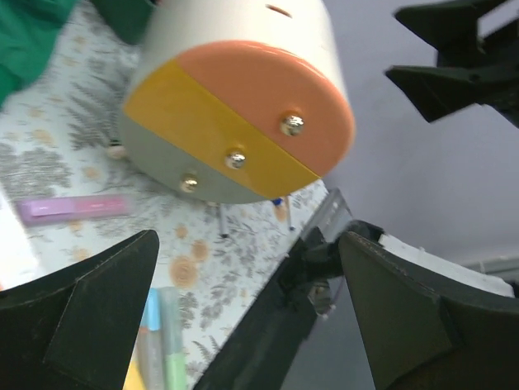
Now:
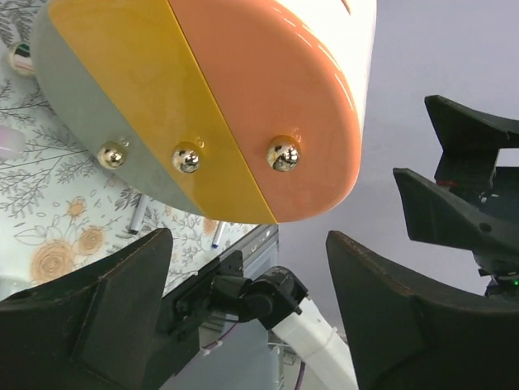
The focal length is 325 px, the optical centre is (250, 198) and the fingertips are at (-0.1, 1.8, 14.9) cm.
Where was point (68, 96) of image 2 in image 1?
[149, 157]
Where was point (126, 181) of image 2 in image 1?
[204, 199]
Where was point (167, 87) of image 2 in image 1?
[204, 119]
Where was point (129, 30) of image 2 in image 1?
[170, 99]
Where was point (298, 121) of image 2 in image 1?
[290, 98]
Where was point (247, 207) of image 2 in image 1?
[291, 174]
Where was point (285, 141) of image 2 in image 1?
[286, 114]
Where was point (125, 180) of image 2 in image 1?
[203, 198]
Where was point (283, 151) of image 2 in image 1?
[289, 121]
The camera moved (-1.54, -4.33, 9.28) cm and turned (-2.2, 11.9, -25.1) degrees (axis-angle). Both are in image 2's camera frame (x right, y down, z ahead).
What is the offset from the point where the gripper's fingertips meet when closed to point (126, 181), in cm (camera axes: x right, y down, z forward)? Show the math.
Same point in image 1: (204, 199)
Lens distortion: small
Without the rotation = (204, 199) rotated by (2.2, -11.9, 25.1) degrees = (141, 151)
Shift in y = 151 - 181 = -30 px
Pixels from centre = 151 - 198 = -47 px
Depth = (focal length · move down - pixels from centre · move ahead) / shift = (325 · (-4.33) - (-47) · 9.28) / (-30) = (-1407.25 - (-436.16)) / (-30) = -971.09 / (-30) = 32.4 cm
Right of the camera = (x - centre x) · depth / focal length = (126 - 250) · 32.4 / 325 = -12.4 cm
Down from the camera = (y - centre y) · depth / focal length = (181 - 198) · 32.4 / 325 = -1.7 cm
Offset = (right, down, depth) - fingertips = (-12.4, -1.7, 32.4) - (-0.1, 1.8, 14.9) = (-12.3, -3.5, 17.5) cm
Between the fingers? no
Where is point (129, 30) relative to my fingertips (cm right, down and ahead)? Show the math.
Same point in image 1: (170, 99)
Lens distortion: small
Without the rotation = (170, 99) rotated by (2.2, -11.9, 25.1) degrees = (152, 37)
Shift in x = 152 - 129 = 23 px
Pixels from centre = 152 - 250 = -98 px
Depth = (focal length · move right - pixels from centre · move ahead) / shift = (325 · (-1.54) - (-98) · 9.28) / 23 = (-500.5 - (-909.44)) / 23 = 408.94 / 23 = 17.8 cm
Right of the camera ≈ -6.8 cm
Down from the camera ≈ -9.3 cm
Offset = (right, down, depth) - fingertips = (-6.8, -9.3, 17.8) - (-0.1, 1.8, 14.9) = (-6.7, -11.1, 2.9) cm
Between the fingers? no
